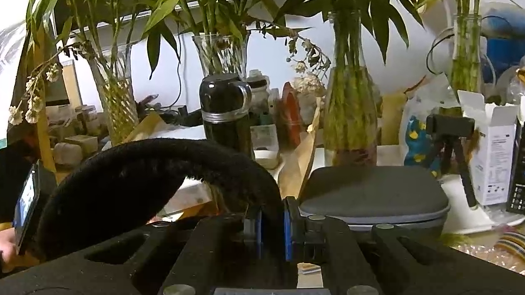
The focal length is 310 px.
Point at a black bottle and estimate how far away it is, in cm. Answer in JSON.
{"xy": [224, 94], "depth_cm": 39.2}
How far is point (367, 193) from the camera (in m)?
0.404
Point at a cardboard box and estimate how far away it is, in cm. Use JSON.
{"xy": [490, 165], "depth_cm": 39.5}
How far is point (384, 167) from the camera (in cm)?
46.7
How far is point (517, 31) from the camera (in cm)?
70.2
